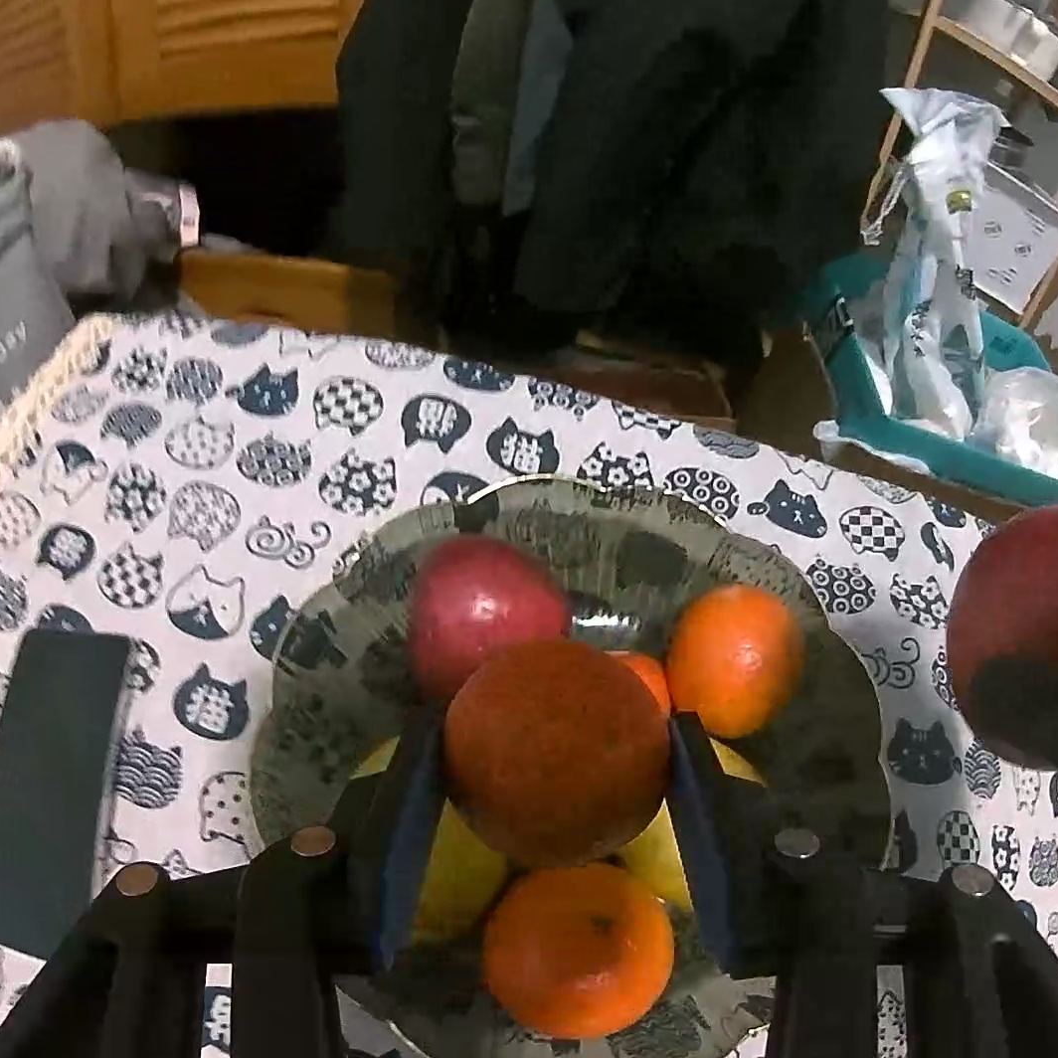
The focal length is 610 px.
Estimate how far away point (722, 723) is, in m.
0.223
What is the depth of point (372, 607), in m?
0.271
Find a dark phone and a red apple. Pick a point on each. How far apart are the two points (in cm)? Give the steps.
Dark phone: at (49, 793), depth: about 18.7 cm
Red apple: at (481, 609), depth: about 21.0 cm
Offset in the image plane: about 21.4 cm
Depth offset = 21.0 - 18.7 = 2.3 cm
Total distance = sqrt(offset in the image plane^2 + depth offset^2) = sqrt(21.4^2 + 2.3^2) = 21.5 cm
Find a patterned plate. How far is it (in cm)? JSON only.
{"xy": [834, 723], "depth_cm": 23.7}
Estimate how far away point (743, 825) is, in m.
0.078
